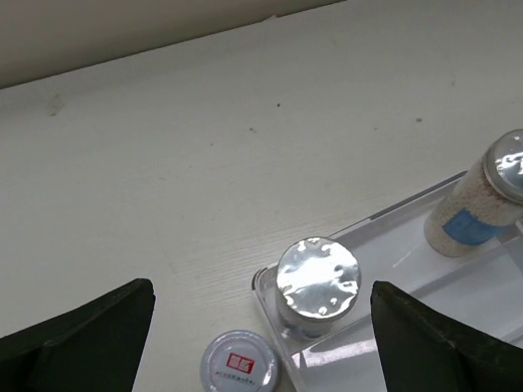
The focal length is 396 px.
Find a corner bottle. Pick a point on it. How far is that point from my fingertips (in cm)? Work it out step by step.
Where the fingertips would meet: at (259, 289), depth ~ 14.9 cm
Corner bottle: at (319, 282), depth ~ 26.2 cm
Ahead = object depth - fingertip depth = 26.2 - 14.9 = 11.3 cm
Right of the fingertips ~ 3.5 cm
Down from the fingertips ~ 0.8 cm
Distance = sqrt(ahead**2 + right**2 + down**2) = sqrt(11.3**2 + 3.5**2 + 0.8**2) = 11.9 cm
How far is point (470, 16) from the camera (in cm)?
53.7
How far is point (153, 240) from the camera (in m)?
0.45
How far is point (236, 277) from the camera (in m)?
0.43
